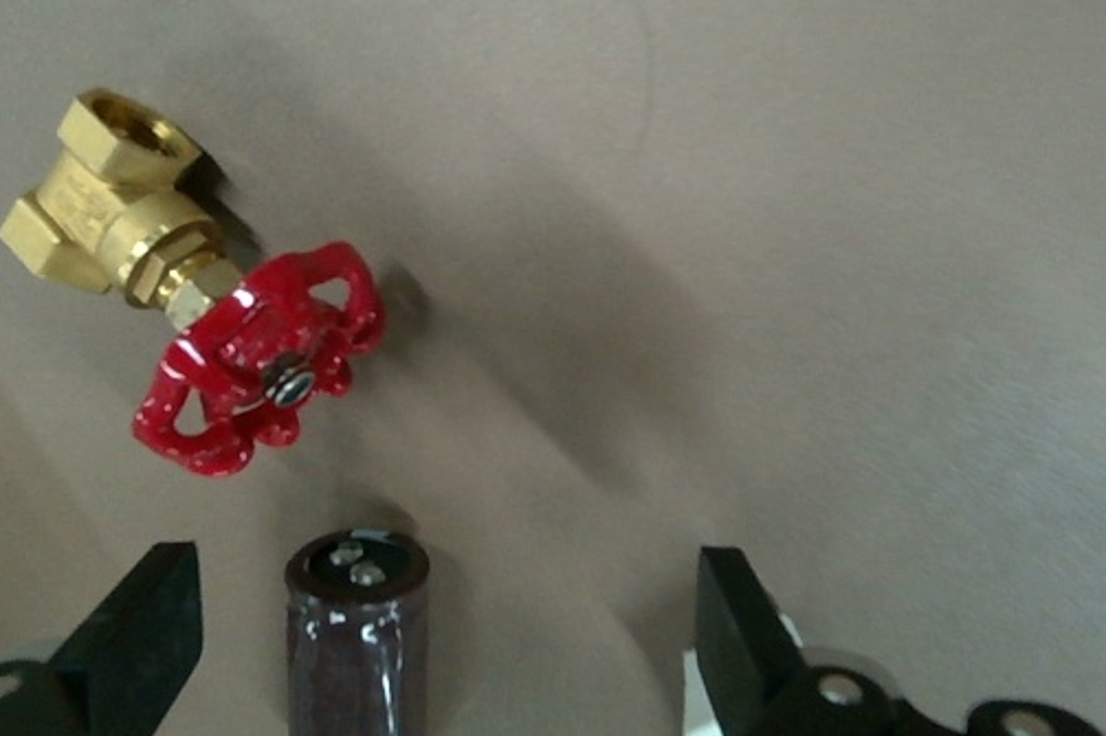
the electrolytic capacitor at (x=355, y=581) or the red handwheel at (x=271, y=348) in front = the red handwheel
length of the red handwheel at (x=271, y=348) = 4.8 centimeters
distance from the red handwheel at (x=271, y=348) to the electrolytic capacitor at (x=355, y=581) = 6.1 centimeters
